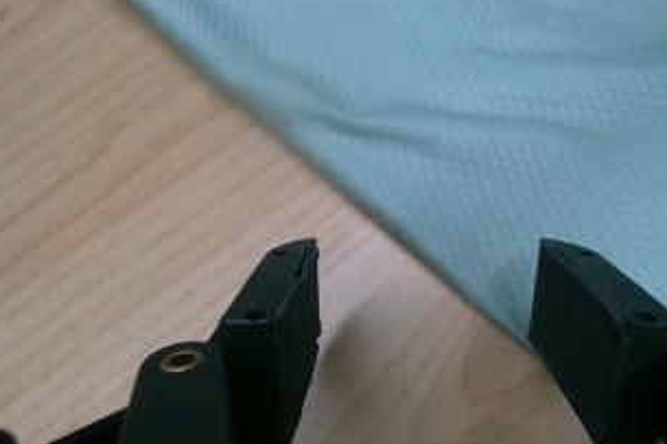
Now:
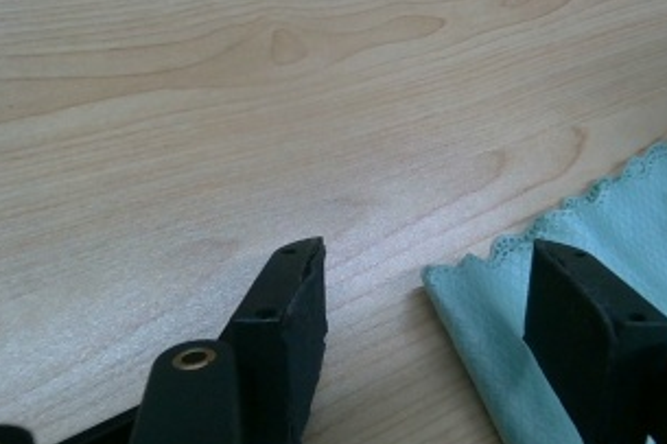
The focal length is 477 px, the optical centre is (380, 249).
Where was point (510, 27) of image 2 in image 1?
out of view
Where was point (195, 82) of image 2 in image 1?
out of view
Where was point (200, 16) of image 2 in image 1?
out of view
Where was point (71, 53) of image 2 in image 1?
out of view
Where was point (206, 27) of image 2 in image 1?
out of view
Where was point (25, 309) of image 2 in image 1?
out of view
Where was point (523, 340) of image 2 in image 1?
on the gripper
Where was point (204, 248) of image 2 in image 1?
out of view
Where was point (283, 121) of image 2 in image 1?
out of view
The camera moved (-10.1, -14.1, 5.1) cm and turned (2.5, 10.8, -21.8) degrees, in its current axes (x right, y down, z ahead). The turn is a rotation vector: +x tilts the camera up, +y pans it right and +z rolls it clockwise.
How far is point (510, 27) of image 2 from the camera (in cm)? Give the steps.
Match in image 1: out of view, so can't triangulate
Depth by eye ~ 17.4 cm
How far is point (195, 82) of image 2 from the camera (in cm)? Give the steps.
Match in image 1: out of view, so can't triangulate
Depth by eye ~ 13.3 cm
